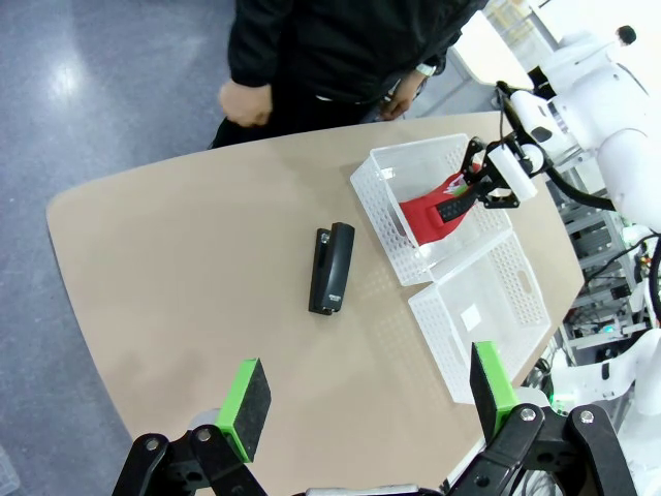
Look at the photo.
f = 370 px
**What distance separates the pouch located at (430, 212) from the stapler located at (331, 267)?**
0.169 m

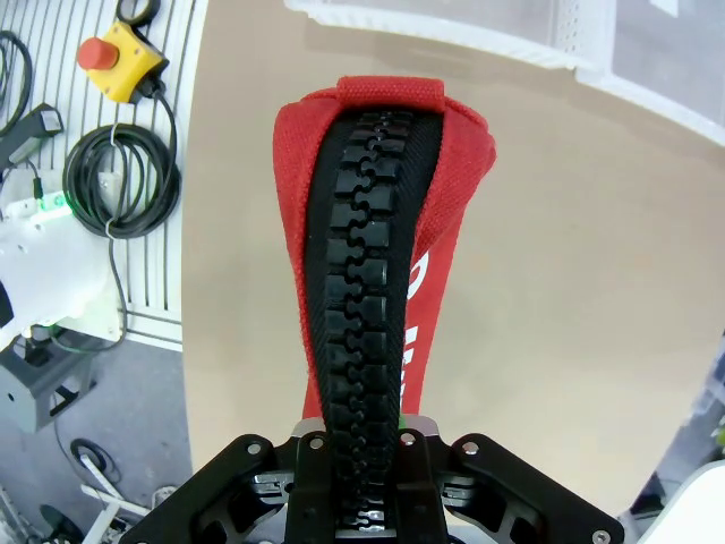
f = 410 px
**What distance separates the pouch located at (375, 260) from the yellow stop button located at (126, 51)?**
0.463 m

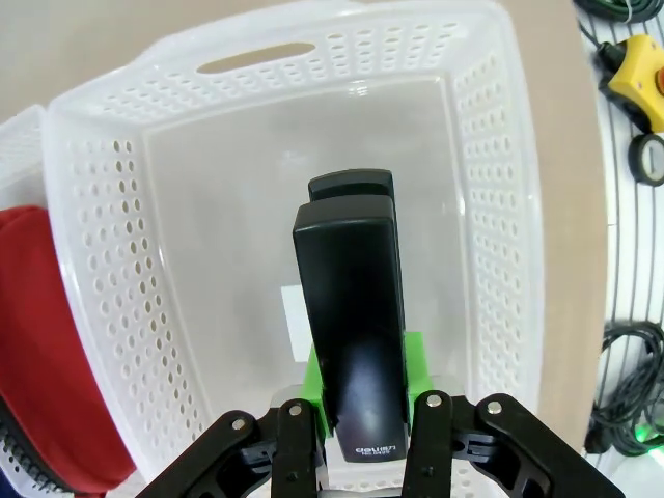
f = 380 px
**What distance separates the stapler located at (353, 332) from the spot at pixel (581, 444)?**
0.274 m

